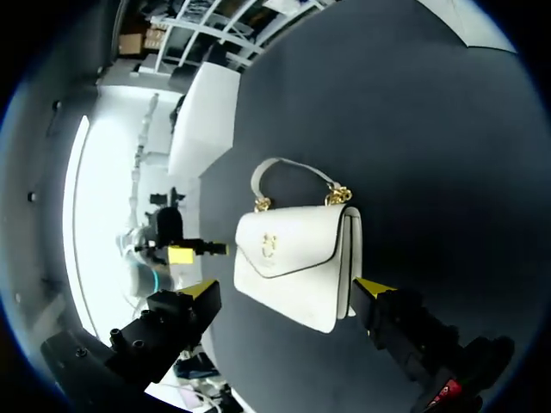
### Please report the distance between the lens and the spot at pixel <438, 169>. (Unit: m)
0.130 m

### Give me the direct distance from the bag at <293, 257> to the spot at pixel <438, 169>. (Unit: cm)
18.3 cm

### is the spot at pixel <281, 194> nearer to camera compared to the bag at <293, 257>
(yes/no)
No

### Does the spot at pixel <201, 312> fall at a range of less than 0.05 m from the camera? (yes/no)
No

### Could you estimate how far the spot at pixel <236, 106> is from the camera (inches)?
18.8 in

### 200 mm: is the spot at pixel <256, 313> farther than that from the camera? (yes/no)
Yes

